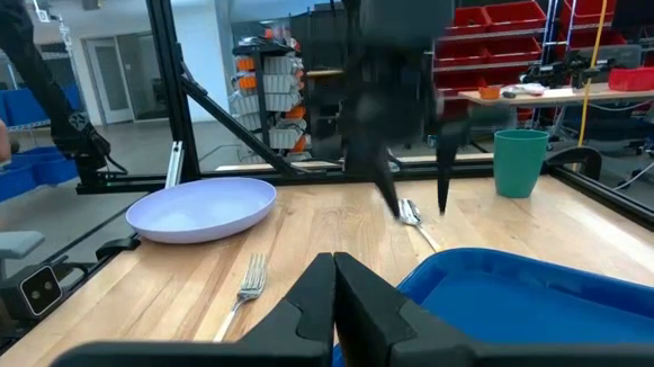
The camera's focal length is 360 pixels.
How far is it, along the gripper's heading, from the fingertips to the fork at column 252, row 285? 24 cm.
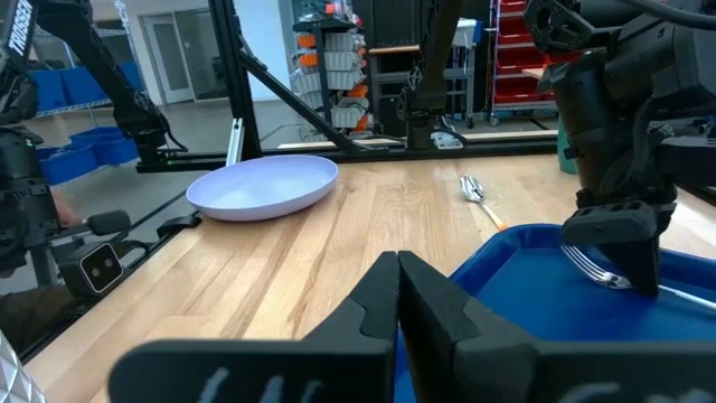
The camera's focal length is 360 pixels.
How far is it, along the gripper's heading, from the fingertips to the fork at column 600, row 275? 19 cm.
